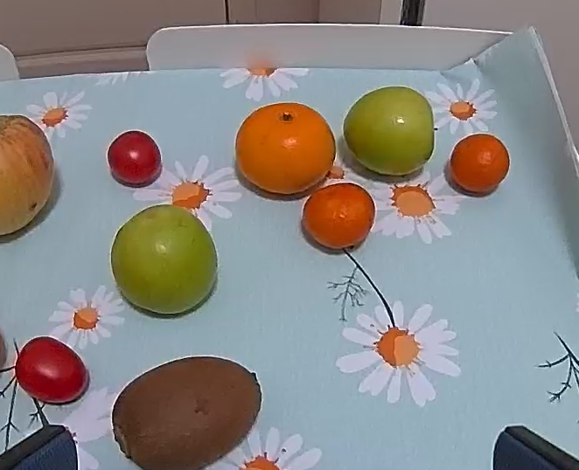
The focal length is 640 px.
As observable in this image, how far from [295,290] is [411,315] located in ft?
0.210

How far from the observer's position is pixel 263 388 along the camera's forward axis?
312 millimetres

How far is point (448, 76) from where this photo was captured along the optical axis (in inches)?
18.73

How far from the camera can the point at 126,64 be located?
150.4 cm

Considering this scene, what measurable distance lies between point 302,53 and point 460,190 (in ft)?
0.519

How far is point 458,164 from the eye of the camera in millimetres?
391

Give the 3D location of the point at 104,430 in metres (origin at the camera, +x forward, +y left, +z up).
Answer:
(0.296, 0.089, -0.093)

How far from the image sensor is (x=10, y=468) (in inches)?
3.96

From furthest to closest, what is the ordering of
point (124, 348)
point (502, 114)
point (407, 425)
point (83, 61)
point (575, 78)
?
1. point (83, 61)
2. point (575, 78)
3. point (502, 114)
4. point (124, 348)
5. point (407, 425)

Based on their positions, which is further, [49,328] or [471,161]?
[471,161]

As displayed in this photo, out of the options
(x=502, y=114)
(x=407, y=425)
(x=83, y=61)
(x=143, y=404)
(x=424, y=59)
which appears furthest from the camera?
(x=83, y=61)

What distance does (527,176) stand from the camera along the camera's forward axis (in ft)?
1.320

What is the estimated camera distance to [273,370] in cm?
31.9

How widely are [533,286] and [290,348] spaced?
144 mm

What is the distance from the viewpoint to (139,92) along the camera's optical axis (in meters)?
0.460

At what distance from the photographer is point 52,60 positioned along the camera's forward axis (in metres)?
1.484

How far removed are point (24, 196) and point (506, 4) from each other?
41.5 cm

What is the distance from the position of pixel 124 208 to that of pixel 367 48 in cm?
21.3

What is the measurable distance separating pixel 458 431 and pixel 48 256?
248mm

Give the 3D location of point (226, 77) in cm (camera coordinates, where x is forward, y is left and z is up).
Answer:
(47.0, 4.6, 11.6)

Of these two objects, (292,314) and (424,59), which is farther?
(424,59)

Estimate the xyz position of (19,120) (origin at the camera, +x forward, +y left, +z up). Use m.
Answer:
(0.358, 0.158, 0.069)
